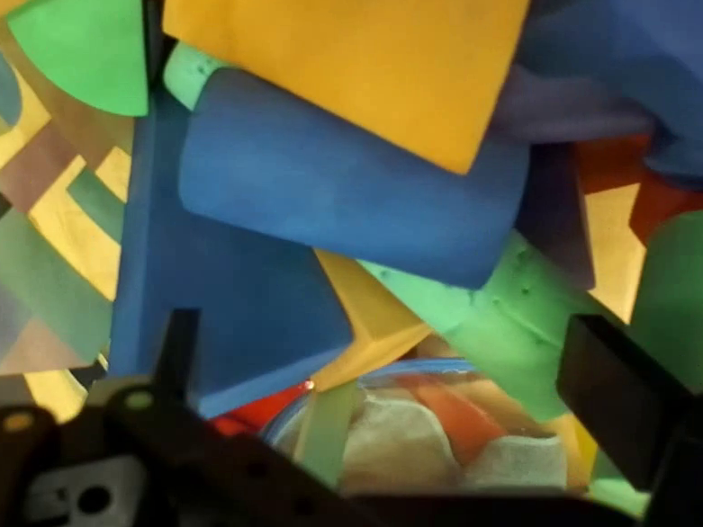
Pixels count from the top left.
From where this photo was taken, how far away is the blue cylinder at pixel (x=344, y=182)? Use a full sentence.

From the viewpoint of this photo, the blue cylinder at pixel (x=344, y=182) is 14.8 centimeters away.

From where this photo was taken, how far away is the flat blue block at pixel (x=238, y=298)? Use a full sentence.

From the viewpoint of this photo, the flat blue block at pixel (x=238, y=298) is 18.6 centimeters away.

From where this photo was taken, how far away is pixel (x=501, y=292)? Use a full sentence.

From the viewpoint of this photo, pixel (x=501, y=292) is 18.6 centimeters away.

